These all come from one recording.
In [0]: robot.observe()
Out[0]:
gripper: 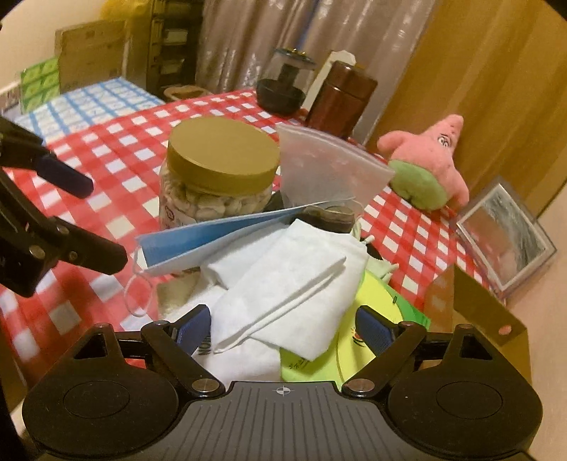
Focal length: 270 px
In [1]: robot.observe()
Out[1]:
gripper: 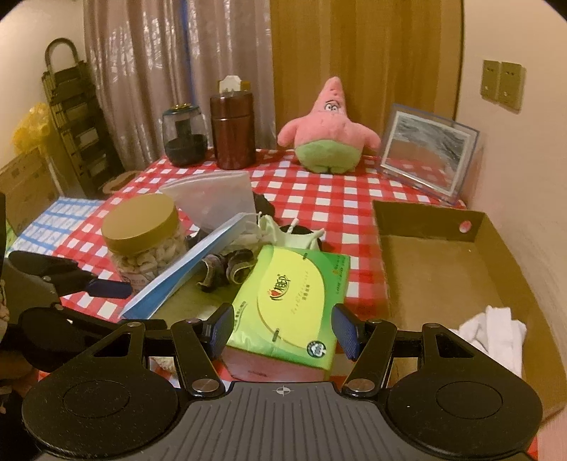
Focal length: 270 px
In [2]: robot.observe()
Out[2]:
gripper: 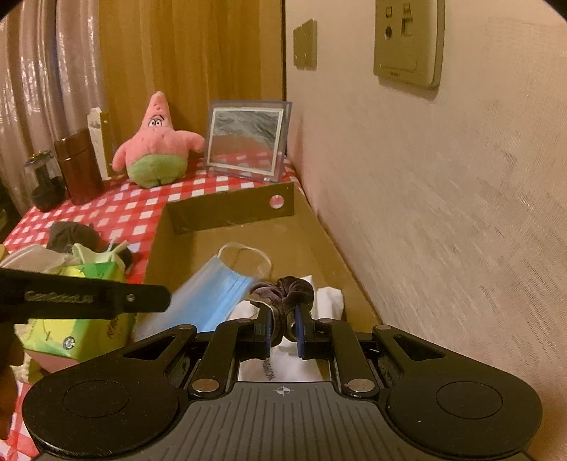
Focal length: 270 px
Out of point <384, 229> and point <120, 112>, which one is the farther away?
Point <120, 112>.

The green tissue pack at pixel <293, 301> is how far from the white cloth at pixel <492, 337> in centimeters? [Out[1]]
24 cm.

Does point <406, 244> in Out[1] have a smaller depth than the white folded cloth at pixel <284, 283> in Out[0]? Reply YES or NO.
NO.

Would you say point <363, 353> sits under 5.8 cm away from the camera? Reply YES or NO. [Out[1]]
NO.

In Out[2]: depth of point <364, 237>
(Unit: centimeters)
28 cm.

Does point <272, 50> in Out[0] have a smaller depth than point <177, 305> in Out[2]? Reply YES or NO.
NO.

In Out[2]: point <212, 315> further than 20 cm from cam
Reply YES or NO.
YES.

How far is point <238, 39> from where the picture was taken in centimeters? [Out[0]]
147 cm.

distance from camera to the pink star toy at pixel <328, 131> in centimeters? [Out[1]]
54 cm.

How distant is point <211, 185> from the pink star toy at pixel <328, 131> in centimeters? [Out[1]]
38 cm.

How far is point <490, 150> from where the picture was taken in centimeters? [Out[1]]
39 cm.

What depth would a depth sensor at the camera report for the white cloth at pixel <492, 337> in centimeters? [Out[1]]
22 cm.

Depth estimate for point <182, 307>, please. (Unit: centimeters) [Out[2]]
30 cm.

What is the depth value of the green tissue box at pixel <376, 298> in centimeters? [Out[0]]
20 cm.

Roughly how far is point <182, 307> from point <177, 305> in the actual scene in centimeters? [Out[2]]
1 cm.

